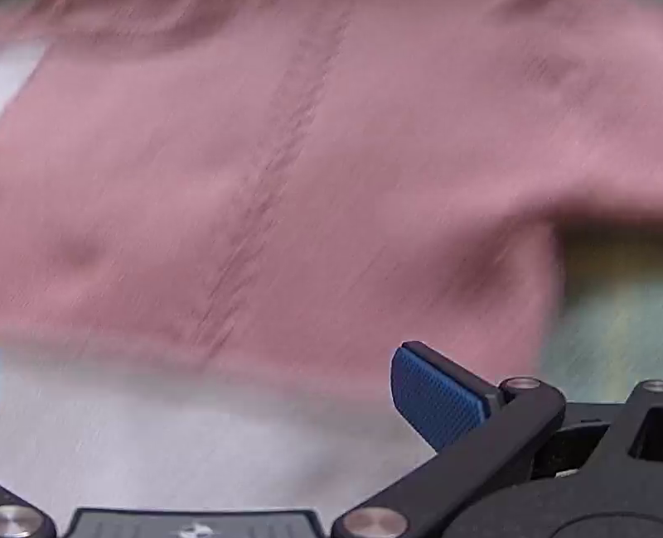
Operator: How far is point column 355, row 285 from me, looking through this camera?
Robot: 19.3 cm
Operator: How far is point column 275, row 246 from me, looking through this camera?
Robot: 20.8 cm
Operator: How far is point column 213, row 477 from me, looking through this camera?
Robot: 16.7 cm
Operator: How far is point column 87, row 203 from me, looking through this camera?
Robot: 24.3 cm
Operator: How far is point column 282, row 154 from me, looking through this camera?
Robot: 23.4 cm
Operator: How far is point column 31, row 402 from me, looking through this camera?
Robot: 19.2 cm
